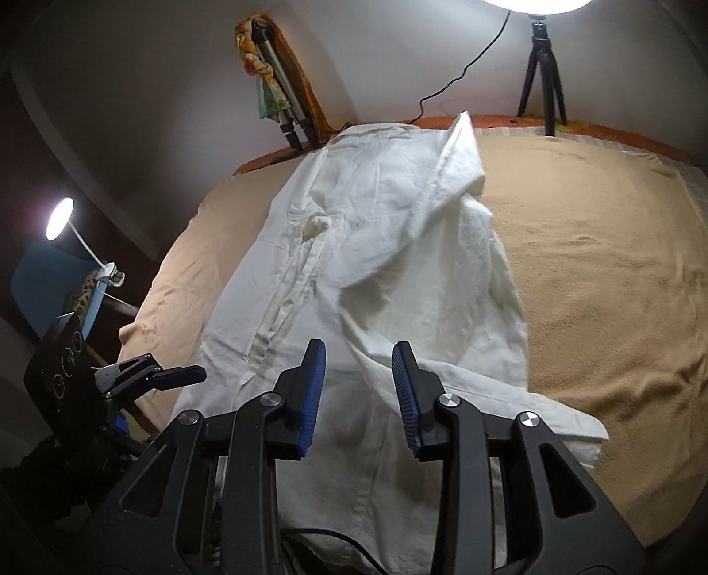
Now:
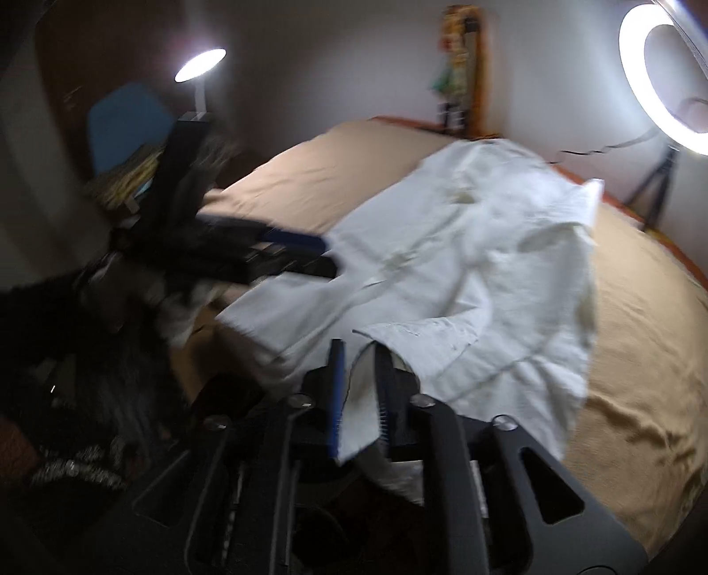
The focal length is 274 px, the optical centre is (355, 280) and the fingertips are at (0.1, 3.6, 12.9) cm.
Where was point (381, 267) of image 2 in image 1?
[249, 360]
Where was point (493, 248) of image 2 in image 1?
[362, 275]
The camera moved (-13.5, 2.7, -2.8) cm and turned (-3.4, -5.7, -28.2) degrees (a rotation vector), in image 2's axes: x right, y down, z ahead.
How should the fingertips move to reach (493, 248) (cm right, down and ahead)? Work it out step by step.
Same point in image 1: (362, 275)
Lens distortion: too large to triangulate
Depth by eye ≈ 30.6 cm
Right of the camera ≈ 17.0 cm
Down from the camera ≈ -3.9 cm
From the fingertips = (right, down, depth) − fingertips = (17.0, -3.9, 30.6) − (0.1, 3.6, 12.9) = (16.9, -7.5, 17.7) cm
Between the fingers? no
